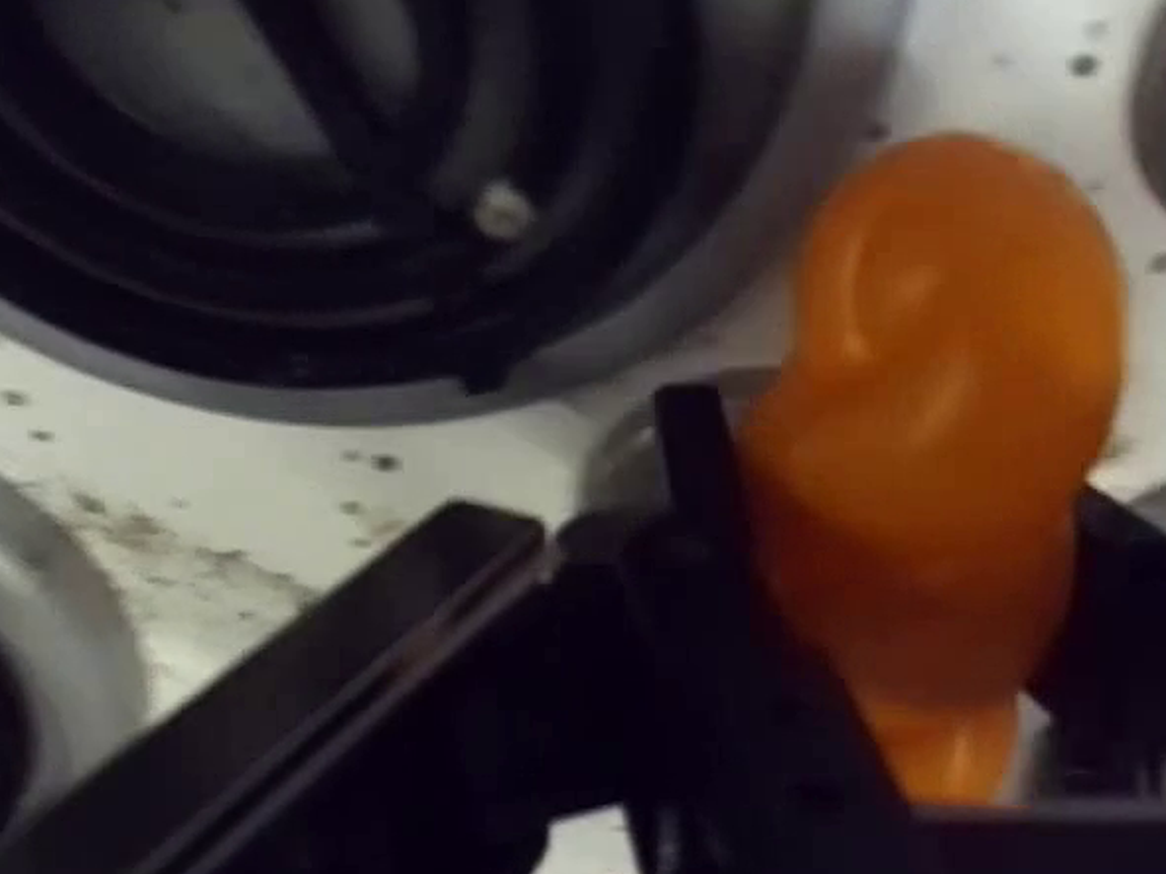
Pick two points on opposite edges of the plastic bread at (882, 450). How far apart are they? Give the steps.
Actual size ~ 3.3 cm
Endpoints: (744, 414), (1074, 502)
Apparent size = sqrt((1074 - 744)**2 + (502 - 414)**2) = 342 px
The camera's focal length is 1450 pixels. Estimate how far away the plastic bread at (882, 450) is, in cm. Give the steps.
Distance from the camera = focal length * actual size / apparent size = 1450 * 3.3 / 342 = 14.0 cm
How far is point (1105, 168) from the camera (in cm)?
16.7
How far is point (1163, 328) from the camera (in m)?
0.18
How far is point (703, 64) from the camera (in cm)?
15.1
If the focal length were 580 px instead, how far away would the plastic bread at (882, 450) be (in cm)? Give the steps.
Distance from the camera = focal length * actual size / apparent size = 580 * 3.3 / 342 = 5.6 cm
